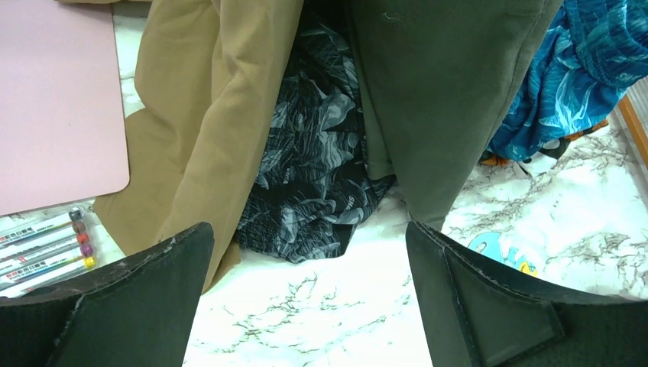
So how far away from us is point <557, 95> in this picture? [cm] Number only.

31.6

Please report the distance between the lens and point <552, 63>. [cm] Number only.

31.2

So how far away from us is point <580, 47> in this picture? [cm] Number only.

29.6

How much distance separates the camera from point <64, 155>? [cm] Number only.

34.2

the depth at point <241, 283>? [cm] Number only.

33.0

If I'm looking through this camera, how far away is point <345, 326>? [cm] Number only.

33.3

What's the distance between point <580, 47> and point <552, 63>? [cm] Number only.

2.3

